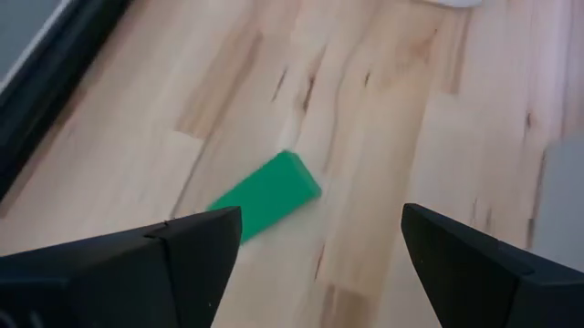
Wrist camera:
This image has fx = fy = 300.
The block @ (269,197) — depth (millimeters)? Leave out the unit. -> 169
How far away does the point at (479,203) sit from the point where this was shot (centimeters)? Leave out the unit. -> 19.0
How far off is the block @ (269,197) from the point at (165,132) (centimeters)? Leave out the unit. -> 8.4
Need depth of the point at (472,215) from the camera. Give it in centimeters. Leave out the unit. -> 18.7
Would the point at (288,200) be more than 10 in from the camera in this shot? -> no
